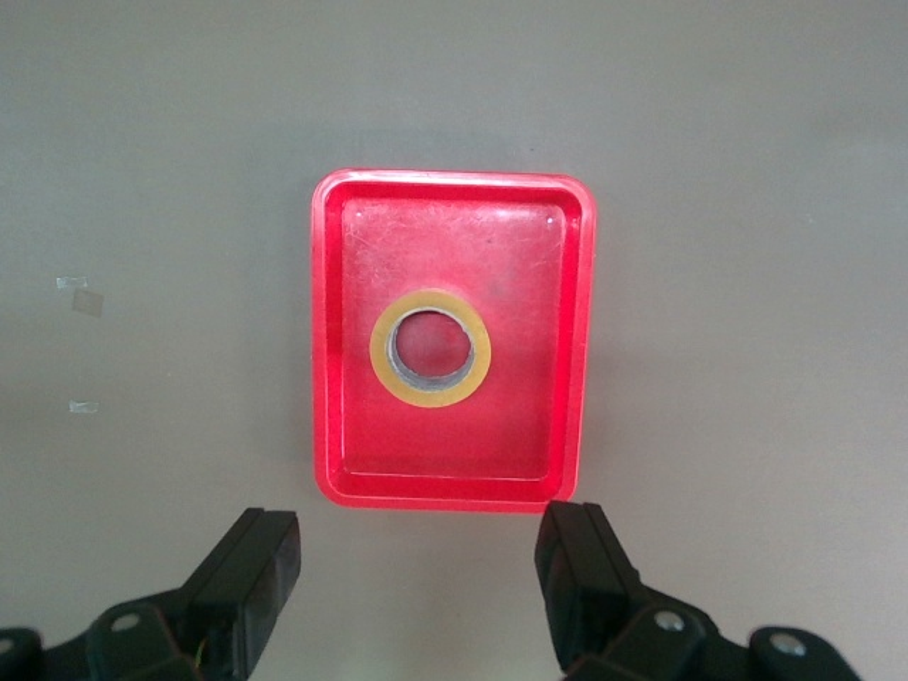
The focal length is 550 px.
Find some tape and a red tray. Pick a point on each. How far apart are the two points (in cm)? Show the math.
Tape: at (420, 390), depth ≈ 52.0 cm
Red tray: at (451, 277), depth ≈ 54.8 cm
Offset in the image plane ≈ 11.4 cm
Depth offset = 54.8 - 52.0 = 2.8 cm
Straight-line distance = √(offset in the image plane² + depth offset²) = √(11.4² + 2.8²) = 11.7 cm
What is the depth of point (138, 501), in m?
0.594
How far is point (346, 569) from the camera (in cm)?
60.4
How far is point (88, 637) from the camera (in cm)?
11.3
